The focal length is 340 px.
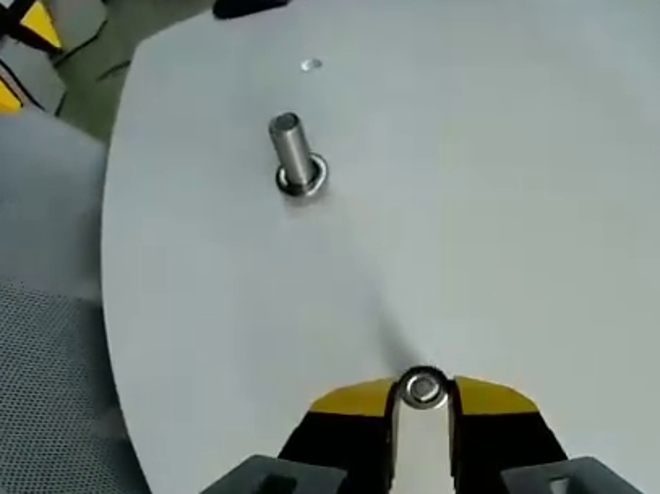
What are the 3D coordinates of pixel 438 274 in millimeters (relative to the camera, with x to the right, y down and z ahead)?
(66, 17, 204)

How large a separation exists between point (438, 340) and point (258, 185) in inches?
6.46

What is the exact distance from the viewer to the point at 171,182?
0.265 metres

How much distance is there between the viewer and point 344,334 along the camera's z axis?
7.82 inches

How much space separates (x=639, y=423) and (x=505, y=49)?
0.369m

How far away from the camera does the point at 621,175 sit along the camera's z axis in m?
0.209

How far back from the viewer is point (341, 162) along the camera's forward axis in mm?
247

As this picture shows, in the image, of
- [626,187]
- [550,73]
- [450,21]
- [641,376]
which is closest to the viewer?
[641,376]

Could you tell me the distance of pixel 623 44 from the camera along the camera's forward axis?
28.3 cm

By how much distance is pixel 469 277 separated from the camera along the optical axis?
20.0 centimetres

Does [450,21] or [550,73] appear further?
[450,21]

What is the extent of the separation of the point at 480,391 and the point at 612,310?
16.4cm

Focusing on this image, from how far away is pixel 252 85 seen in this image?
0.979ft

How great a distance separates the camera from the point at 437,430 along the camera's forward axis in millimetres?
168

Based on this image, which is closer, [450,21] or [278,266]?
[278,266]

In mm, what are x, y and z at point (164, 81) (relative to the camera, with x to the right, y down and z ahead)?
(-201, -180, 331)

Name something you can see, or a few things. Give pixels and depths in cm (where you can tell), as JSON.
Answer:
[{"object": "thicker steel cylinder", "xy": [294, 154], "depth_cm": 19.8}, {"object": "small dark ring", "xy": [312, 65]}, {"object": "small metal washer", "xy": [424, 387], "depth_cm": 11.8}]

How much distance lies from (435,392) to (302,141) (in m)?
0.148
